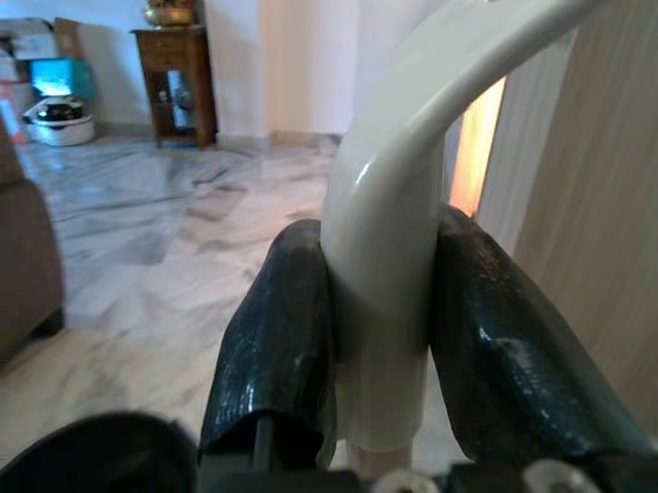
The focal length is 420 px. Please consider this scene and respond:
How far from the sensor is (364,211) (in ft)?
0.22

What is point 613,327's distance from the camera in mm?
795

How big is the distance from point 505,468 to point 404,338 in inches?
1.08

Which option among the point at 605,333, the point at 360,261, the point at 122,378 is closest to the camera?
the point at 360,261

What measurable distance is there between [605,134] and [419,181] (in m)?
0.70

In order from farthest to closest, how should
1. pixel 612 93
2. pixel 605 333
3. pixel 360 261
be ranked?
pixel 605 333 → pixel 612 93 → pixel 360 261

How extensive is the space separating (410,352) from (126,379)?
110.8 cm

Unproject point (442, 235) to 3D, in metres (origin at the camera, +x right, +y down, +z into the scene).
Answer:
(0.021, -0.001, 0.074)

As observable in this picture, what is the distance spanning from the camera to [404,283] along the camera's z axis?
70mm

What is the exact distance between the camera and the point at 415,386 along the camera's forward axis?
92 mm

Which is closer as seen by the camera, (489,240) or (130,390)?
(489,240)

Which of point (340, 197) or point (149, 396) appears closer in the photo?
point (340, 197)

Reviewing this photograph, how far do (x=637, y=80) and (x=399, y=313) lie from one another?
69.3 centimetres

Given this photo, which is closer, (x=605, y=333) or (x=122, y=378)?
(x=605, y=333)

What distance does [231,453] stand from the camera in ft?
0.24

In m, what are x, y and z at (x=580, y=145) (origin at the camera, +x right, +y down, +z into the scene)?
(0.389, -0.148, 0.637)

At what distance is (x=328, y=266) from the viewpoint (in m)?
0.07

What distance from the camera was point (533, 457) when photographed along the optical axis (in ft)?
0.26

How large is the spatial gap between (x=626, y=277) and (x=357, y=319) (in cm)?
85.7

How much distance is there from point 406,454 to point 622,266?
31.38 inches

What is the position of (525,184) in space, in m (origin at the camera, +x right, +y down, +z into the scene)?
(0.352, -0.101, 0.733)

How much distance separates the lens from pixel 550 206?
2.289 ft

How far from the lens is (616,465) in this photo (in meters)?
0.07
